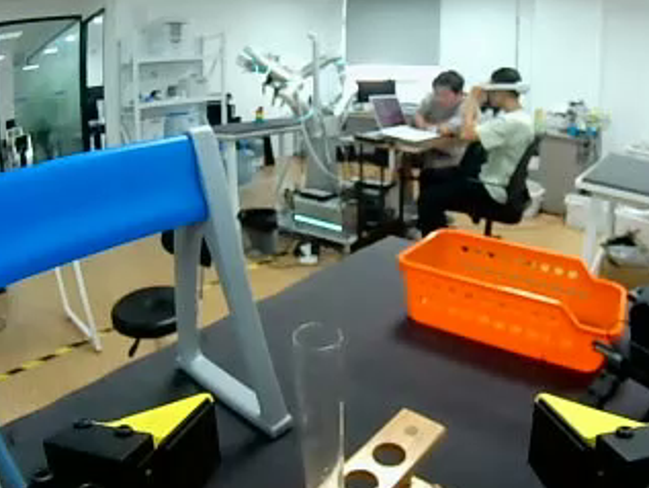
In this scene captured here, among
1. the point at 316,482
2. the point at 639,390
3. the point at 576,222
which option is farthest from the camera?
the point at 576,222

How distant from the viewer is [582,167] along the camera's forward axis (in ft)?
11.03

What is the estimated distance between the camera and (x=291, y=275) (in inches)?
99.77

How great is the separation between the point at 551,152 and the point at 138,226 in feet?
12.55

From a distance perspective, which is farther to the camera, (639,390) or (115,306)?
(115,306)

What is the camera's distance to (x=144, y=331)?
1.30 meters

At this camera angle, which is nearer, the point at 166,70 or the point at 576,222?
the point at 576,222

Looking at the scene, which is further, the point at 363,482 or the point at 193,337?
the point at 193,337

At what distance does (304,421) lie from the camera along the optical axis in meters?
0.18

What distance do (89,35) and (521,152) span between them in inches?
217.52

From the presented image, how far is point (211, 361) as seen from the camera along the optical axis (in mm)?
496

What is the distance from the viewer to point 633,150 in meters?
2.88

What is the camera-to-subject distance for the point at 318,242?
2.92 metres

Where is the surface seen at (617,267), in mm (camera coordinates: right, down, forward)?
(1492, 125, 1866)

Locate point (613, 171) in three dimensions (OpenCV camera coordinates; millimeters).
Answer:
(1370, -352, 1729)

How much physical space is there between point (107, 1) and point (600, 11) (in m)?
5.61

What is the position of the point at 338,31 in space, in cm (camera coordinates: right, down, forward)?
(16.3, -328.9, 619.3)

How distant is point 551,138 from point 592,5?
209.7cm

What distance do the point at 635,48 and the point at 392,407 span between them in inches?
207.38

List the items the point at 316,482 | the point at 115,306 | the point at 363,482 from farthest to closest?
the point at 115,306, the point at 363,482, the point at 316,482

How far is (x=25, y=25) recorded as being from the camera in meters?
4.07

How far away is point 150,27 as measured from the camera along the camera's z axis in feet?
13.31

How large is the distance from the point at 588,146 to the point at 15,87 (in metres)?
6.49
